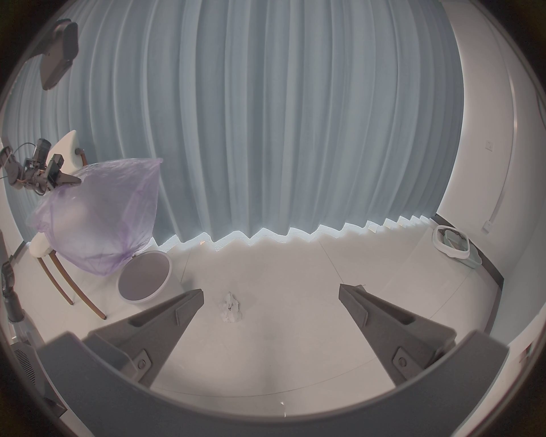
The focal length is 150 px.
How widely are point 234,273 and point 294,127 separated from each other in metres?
0.716

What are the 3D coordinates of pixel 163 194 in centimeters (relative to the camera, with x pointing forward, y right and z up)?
(62.6, -54.9, 12.8)

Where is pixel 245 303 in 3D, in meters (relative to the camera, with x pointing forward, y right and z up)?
(0.566, -0.117, -0.349)

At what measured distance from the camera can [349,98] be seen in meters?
0.493

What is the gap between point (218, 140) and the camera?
0.577 m

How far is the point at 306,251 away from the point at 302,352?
51.7 centimetres

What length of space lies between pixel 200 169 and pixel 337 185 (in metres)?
0.699

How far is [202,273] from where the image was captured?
0.682 metres

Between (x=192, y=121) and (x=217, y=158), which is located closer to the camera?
(x=192, y=121)

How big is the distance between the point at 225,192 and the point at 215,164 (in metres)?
0.150

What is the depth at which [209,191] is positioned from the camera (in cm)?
67.4

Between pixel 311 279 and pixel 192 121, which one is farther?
pixel 311 279

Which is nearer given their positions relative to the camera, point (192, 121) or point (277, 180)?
point (192, 121)

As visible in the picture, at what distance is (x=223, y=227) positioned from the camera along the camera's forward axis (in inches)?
32.68

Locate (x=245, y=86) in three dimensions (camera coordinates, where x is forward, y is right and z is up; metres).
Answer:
(0.428, -0.103, 0.498)

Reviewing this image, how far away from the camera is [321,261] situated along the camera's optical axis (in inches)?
29.62

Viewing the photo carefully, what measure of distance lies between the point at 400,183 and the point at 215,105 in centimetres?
112.0

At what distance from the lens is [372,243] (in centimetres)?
83.8

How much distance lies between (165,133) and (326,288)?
100.1 centimetres

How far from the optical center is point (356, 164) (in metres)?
0.682

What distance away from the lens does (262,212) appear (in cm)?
84.5
